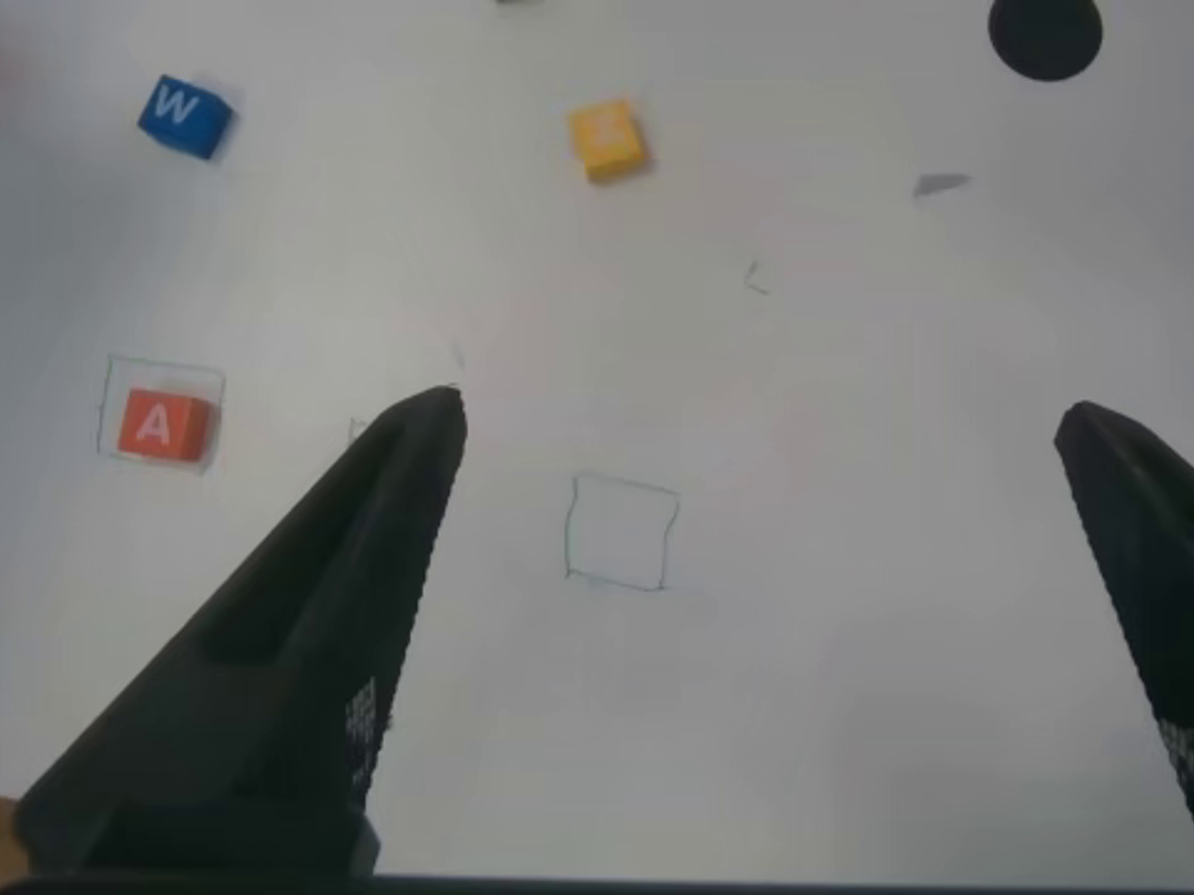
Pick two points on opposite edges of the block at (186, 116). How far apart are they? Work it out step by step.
True span ≈ 2.9 cm
Opposite edges: (172, 144), (199, 91)
Apparent span = √((199 - 172)² + (144 - 91)²) = 59 px
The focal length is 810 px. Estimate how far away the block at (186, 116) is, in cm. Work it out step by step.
Depth = focal length × true span / apparent span = 810 × 2.9 / 59 = 39.8 cm
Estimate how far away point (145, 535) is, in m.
0.378
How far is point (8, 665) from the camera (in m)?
0.370
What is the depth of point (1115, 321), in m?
0.396
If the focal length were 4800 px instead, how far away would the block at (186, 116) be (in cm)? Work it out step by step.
Depth = focal length × true span / apparent span = 4800 × 2.9 / 59 = 235.9 cm
